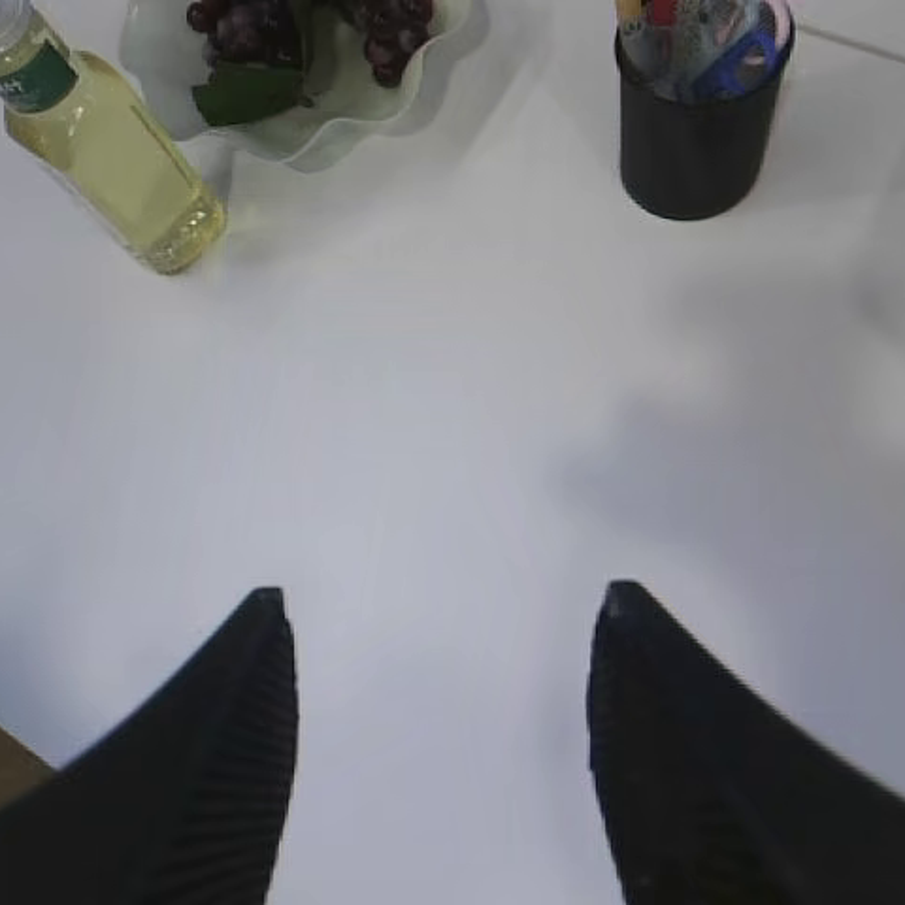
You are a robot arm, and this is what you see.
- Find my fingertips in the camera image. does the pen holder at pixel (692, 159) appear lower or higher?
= higher
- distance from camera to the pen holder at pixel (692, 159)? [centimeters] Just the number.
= 47
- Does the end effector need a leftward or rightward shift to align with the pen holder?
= right
